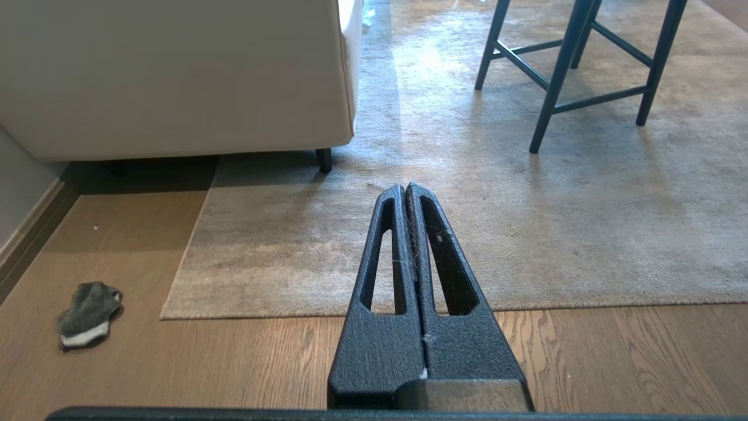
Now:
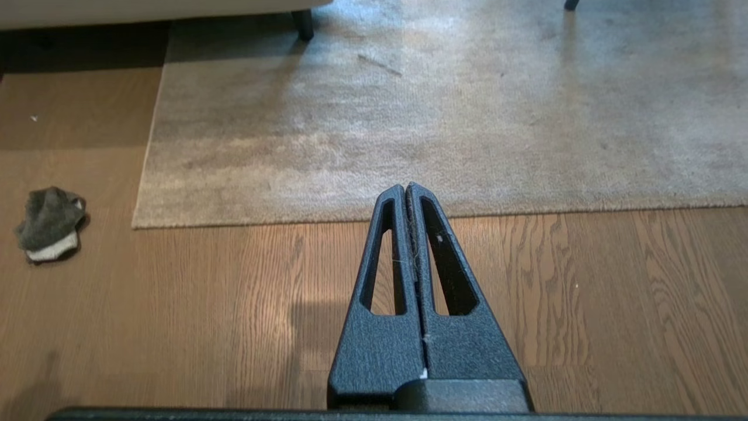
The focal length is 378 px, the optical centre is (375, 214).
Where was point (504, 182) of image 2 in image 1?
[492, 281]
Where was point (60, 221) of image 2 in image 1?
[98, 309]
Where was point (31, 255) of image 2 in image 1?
[65, 340]
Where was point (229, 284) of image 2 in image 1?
[241, 372]
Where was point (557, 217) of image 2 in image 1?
[543, 313]
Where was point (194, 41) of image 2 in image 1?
[236, 172]
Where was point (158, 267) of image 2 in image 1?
[177, 355]
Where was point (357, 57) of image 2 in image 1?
[366, 185]
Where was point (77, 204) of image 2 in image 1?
[115, 297]
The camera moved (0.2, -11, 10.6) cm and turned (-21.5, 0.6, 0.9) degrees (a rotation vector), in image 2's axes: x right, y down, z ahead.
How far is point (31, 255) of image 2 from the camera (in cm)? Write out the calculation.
In image 1: (65, 340)
Lens distortion: small
With the camera's turn undone = (65, 340) rotated by (21.5, -0.6, -0.9) degrees = (76, 199)
Disparity in y = 199 - 255 = -56 px
Pixels from centre = 199 - 214 = -15 px
Depth = (focal length · move down - pixels from centre · move ahead) / disparity = (378 · (-11) - (-15) · 10.6) / (-56) = (-4158 - (-159)) / (-56) = -3999 / (-56) = 71.4 cm
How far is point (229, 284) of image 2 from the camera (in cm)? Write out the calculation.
In image 1: (241, 372)
Lens distortion: small
With the camera's turn undone = (241, 372) rotated by (21.5, -0.6, -0.9) degrees = (248, 224)
Disparity in y = 224 - 284 = -60 px
Pixels from centre = 224 - 214 = 10 px
Depth = (focal length · move down - pixels from centre · move ahead) / disparity = (378 · (-11) - 10 · 10.6) / (-60) = (-4158 - 106) / (-60) = -4264 / (-60) = 71.1 cm
